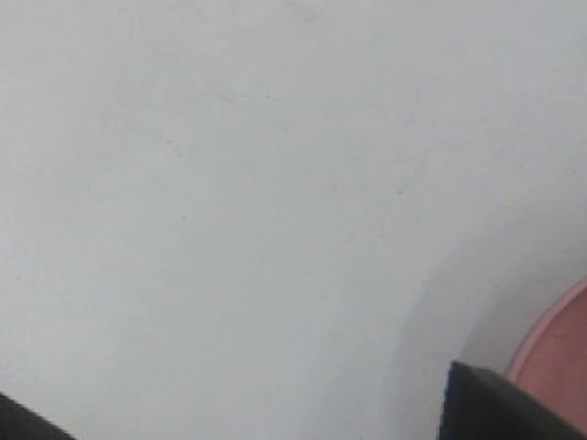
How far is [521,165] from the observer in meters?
0.367

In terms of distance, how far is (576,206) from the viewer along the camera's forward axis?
36.4cm

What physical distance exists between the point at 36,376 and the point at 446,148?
209mm

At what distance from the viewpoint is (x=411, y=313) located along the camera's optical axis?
0.346 meters

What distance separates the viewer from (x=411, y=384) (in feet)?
1.112

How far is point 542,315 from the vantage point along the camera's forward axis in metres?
0.325

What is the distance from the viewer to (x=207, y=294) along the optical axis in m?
0.342

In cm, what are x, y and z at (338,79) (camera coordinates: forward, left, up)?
(37.2, -2.1, 6.6)

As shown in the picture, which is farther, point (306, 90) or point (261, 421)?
point (306, 90)

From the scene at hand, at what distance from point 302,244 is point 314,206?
0.018 metres

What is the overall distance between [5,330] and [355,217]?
0.162 m

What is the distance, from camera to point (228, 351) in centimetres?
33.7

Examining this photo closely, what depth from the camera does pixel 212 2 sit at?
1.237ft

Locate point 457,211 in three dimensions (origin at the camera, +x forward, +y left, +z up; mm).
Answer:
(360, -73, 4)

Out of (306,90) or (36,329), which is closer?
(36,329)

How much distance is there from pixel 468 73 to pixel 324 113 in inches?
2.76

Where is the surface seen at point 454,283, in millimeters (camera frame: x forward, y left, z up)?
(351, -70, -28)

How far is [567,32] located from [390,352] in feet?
0.572

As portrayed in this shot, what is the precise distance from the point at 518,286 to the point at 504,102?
86mm

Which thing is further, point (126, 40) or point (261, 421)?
point (126, 40)

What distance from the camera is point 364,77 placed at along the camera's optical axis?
0.373 meters
